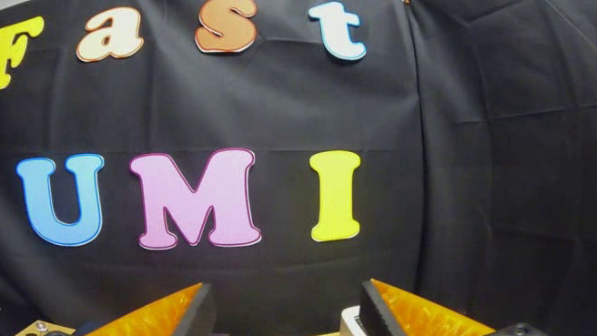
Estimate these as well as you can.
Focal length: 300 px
closer: the spot at (267, 231) or the spot at (428, 38) ... The spot at (267, 231)
the spot at (535, 132) vs the spot at (469, 1) nearer ... The spot at (535, 132)
distance the spot at (535, 132) to the spot at (93, 317) ... 58.3 inches
distance from camera to the spot at (93, 317) ... 26.2 inches
depth to the spot at (157, 159) ... 30.2 inches
measured depth of the spot at (502, 24) ... 26.8 inches
Euclidean the spot at (502, 24)–the spot at (469, 1) ... 7.6 inches
